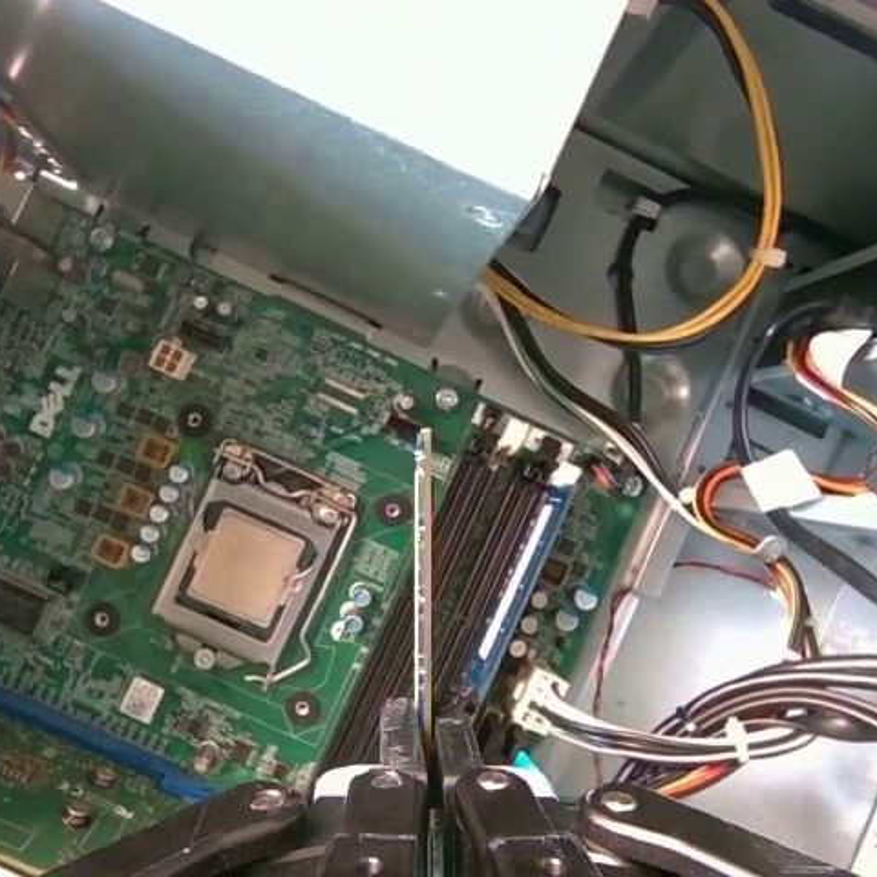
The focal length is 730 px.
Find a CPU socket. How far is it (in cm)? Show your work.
Location: (260, 552)
Edge pixels: (217, 652), (294, 468)
Span in pixels = sqrt((294 - 217)**2 + (652 - 468)**2) = 199 px
Physical span ~ 6.7 cm
Depth = focal length * physical span / span in pixels = 730 * 6.7 / 199 = 24.6 cm
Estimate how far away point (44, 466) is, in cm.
24.8
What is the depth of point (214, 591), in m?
0.244
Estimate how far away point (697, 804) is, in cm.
27.9
